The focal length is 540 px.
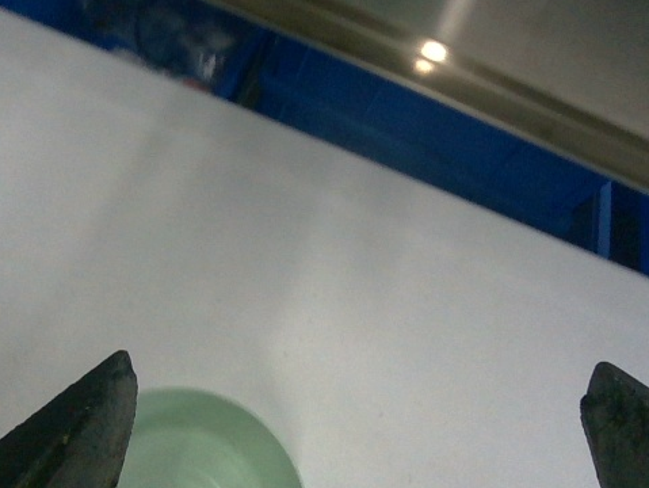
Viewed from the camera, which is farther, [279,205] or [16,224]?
[279,205]

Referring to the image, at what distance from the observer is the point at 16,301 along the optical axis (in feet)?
0.930

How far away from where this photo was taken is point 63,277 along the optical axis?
0.296 m

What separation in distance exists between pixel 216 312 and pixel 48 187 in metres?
0.125

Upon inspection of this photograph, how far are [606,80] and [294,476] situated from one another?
25.8 centimetres

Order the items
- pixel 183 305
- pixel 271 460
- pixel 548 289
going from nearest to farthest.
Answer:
pixel 271 460 → pixel 183 305 → pixel 548 289

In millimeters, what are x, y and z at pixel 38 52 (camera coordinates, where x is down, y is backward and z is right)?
(-129, -360, -192)

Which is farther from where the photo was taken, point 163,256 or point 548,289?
point 548,289

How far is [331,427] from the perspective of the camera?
299 mm

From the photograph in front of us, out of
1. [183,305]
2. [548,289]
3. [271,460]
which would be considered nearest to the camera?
[271,460]

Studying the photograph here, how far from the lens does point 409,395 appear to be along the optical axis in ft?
1.051

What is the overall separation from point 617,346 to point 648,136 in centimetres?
14.9

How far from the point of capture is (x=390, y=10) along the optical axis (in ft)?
0.962

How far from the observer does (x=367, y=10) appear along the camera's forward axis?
0.975ft

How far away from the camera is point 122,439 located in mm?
91

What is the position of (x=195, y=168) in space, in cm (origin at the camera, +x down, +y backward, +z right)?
(-4.9, -35.1, -8.4)

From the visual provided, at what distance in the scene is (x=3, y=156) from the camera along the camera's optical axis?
1.048 ft

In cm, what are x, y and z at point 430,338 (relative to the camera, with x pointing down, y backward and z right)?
(5.9, -34.2, 6.6)

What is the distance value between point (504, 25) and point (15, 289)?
292 mm

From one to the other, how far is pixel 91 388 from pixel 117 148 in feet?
0.942

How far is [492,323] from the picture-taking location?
36.0 cm

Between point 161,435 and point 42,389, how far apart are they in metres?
0.064
